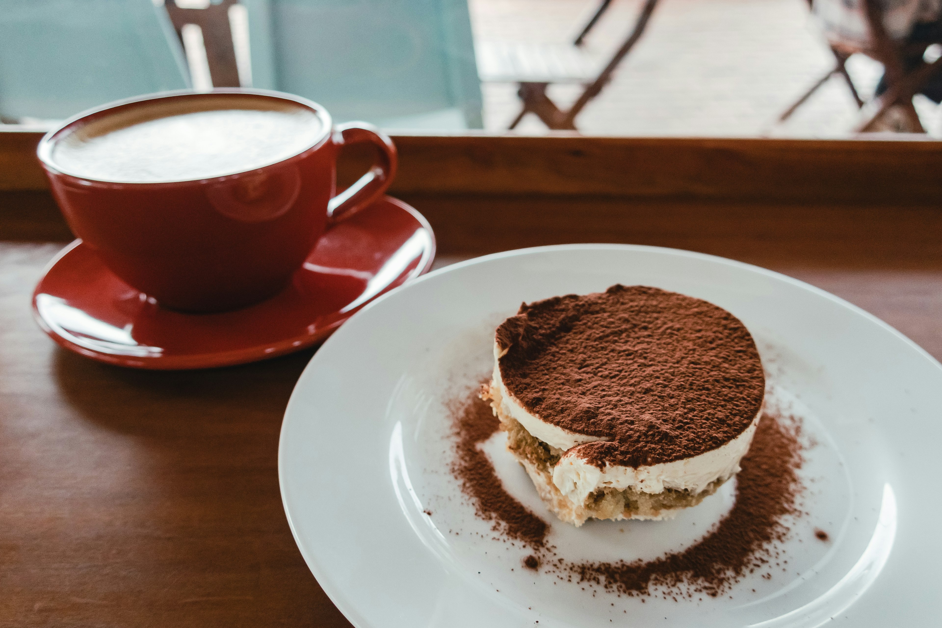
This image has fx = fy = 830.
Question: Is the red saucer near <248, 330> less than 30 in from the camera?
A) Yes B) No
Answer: A

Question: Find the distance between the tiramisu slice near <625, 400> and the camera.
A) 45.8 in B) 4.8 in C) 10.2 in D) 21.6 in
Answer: C

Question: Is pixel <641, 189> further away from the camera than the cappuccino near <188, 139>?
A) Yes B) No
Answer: A

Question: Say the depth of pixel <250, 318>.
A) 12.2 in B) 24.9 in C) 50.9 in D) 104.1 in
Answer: A

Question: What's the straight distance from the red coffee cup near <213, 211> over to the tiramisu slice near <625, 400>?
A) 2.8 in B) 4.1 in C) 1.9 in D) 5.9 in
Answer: D

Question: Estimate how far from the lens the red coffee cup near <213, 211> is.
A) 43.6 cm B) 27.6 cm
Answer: B

